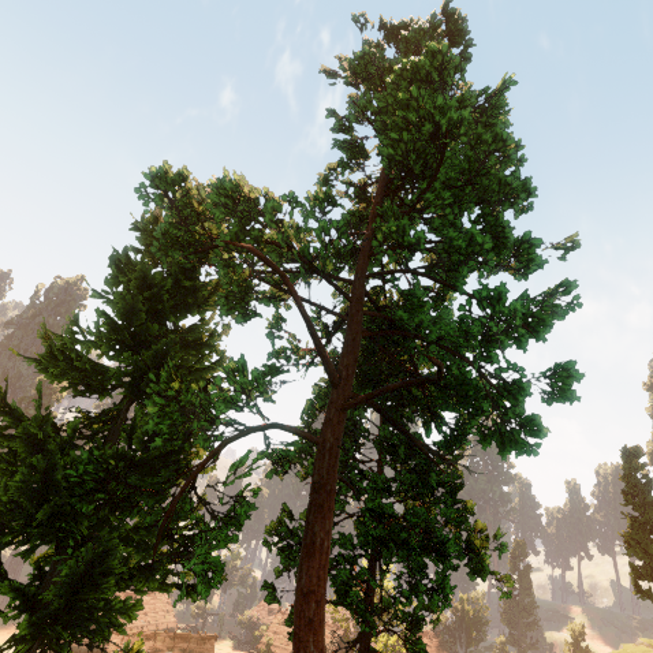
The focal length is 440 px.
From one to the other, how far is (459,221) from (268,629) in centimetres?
7854

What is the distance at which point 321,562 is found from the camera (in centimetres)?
1216

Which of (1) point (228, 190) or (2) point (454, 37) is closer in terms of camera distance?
(1) point (228, 190)

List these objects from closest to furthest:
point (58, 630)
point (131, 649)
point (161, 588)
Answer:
point (58, 630)
point (161, 588)
point (131, 649)

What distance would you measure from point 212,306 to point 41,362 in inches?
265

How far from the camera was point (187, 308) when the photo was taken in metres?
20.0

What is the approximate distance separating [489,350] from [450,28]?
18.8 metres

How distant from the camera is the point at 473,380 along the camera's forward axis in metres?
17.0

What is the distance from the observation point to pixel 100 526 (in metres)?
16.1

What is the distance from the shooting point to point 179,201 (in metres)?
14.5

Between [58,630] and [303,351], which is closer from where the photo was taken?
[58,630]

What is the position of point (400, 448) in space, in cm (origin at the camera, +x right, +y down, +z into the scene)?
(353, 554, 2064)

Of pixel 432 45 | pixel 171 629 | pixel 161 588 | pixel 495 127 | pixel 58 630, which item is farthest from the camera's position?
pixel 171 629

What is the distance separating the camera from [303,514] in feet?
73.7

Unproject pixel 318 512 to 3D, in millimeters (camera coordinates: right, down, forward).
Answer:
(-141, 5061, 12672)

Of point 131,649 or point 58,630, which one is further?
point 131,649

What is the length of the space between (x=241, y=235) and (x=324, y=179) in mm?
9138

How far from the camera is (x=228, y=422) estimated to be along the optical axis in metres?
14.9

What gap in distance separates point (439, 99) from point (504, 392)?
10.4 metres

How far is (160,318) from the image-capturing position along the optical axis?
63.9ft

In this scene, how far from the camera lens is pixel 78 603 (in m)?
14.0

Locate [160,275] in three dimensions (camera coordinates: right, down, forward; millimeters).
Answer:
(-6723, -2205, 18402)

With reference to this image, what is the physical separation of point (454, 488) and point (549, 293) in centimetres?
1054
